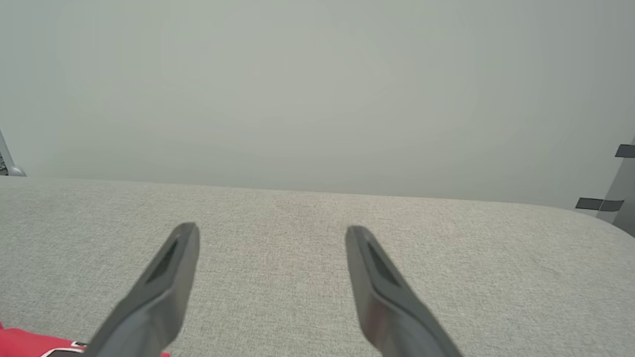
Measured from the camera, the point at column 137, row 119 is 68 cm away.
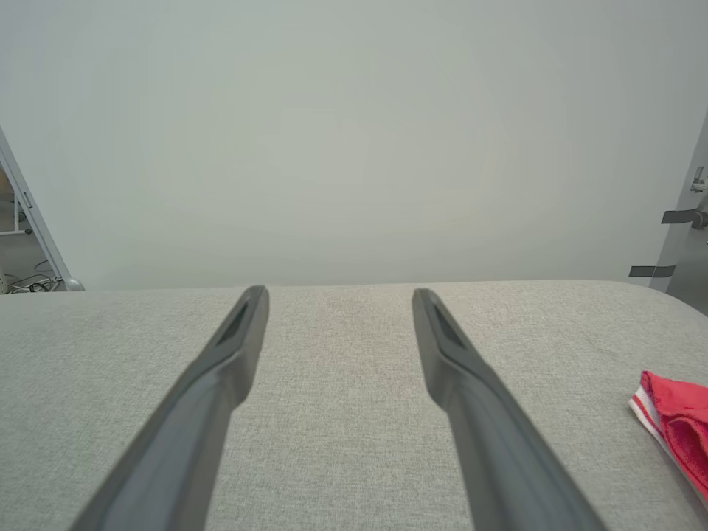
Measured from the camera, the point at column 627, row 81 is 48 cm away.
